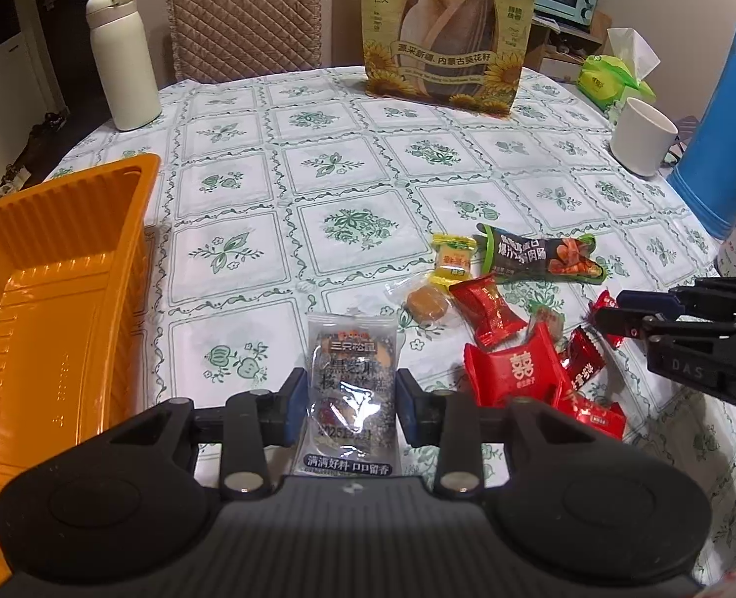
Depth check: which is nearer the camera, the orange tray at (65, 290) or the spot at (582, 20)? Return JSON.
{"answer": "orange tray at (65, 290)"}

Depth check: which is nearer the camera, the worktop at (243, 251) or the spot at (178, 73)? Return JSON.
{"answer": "worktop at (243, 251)"}

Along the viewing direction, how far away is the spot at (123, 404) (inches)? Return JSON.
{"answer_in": 6.5}

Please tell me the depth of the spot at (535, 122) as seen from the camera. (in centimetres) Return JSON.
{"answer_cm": 40.9}

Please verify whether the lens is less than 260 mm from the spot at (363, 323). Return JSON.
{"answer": true}

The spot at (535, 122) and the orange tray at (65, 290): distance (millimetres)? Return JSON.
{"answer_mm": 544}

